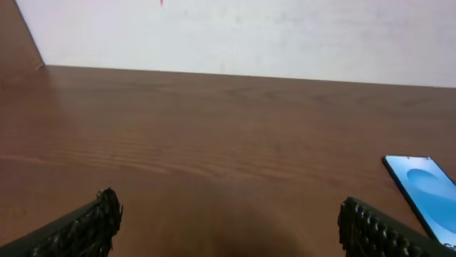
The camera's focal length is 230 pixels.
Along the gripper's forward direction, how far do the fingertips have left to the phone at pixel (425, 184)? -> Close to 17.5 centimeters.
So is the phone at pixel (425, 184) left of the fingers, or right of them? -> I'd say right.
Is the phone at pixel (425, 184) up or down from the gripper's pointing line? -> You'd move down.
